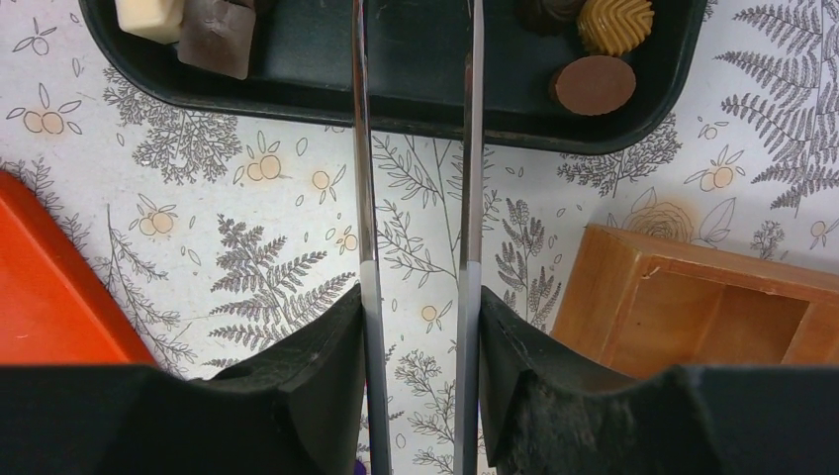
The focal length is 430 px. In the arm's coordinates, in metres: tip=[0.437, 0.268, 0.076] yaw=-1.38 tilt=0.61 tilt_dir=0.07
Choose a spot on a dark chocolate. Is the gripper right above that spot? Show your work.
Dark chocolate: at (220, 22)
Going straight down, the gripper lands at: (411, 242)
Error right in the image ~ -0.074 m
Error up in the image ~ 0.097 m
Image right, in the arm's axes = (cos(yaw), sin(yaw)) = (cos(-1.38), sin(-1.38)) = (0.190, -0.982)
Image up, in the arm's axes = (-sin(yaw), cos(yaw)) = (0.982, 0.190)
Move = error right * image right + error up * image up = -0.074 * (0.190, -0.982) + 0.097 * (0.982, 0.190) = (0.081, 0.091) m
Goal = tip + move = (0.437, 0.268) + (0.081, 0.091) = (0.518, 0.359) m
Length of the move = sqrt(0.081**2 + 0.091**2) = 0.122 m
Lined up (within 0.02 m)? 0.122 >= 0.02, so no
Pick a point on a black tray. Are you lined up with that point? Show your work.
Black tray: at (295, 88)
Going straight down, the gripper lands at: (411, 242)
Error right in the image ~ -0.051 m
Error up in the image ~ 0.073 m
Image right, in the arm's axes = (cos(yaw), sin(yaw)) = (cos(-1.38), sin(-1.38)) = (0.190, -0.982)
Image up, in the arm's axes = (-sin(yaw), cos(yaw)) = (0.982, 0.190)
Move = error right * image right + error up * image up = -0.051 * (0.190, -0.982) + 0.073 * (0.982, 0.190) = (0.062, 0.064) m
Goal = tip + move = (0.437, 0.268) + (0.062, 0.064) = (0.499, 0.332) m
Length of the move = sqrt(0.062**2 + 0.064**2) = 0.089 m
Lined up (within 0.02 m)? 0.089 >= 0.02, so no
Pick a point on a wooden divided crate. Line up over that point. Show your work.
Wooden divided crate: at (671, 302)
Going straight down, the gripper lands at: (411, 242)
Error right in the image ~ 0.140 m
Error up in the image ~ -0.037 m
Image right, in the arm's axes = (cos(yaw), sin(yaw)) = (cos(-1.38), sin(-1.38)) = (0.190, -0.982)
Image up, in the arm's axes = (-sin(yaw), cos(yaw)) = (0.982, 0.190)
Move = error right * image right + error up * image up = 0.140 * (0.190, -0.982) + (-0.037) * (0.982, 0.190) = (-0.010, -0.145) m
Goal = tip + move = (0.437, 0.268) + (-0.010, -0.145) = (0.427, 0.123) m
Length of the move = sqrt((-0.010)**2 + (-0.145)**2) = 0.145 m
Lined up before moving (within 0.02 m)? 0.145 >= 0.02, so no
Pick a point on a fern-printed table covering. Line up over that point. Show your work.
Fern-printed table covering: at (199, 202)
Going straight down, the gripper lands at: (411, 242)
Error right in the image ~ -0.102 m
Error up in the image ~ 0.023 m
Image right, in the arm's axes = (cos(yaw), sin(yaw)) = (cos(-1.38), sin(-1.38)) = (0.190, -0.982)
Image up, in the arm's axes = (-sin(yaw), cos(yaw)) = (0.982, 0.190)
Move = error right * image right + error up * image up = -0.102 * (0.190, -0.982) + 0.023 * (0.982, 0.190) = (0.003, 0.105) m
Goal = tip + move = (0.437, 0.268) + (0.003, 0.105) = (0.440, 0.373) m
Length of the move = sqrt(0.003**2 + 0.105**2) = 0.105 m
Lined up before moving (within 0.02 m)? 0.105 >= 0.02, so no
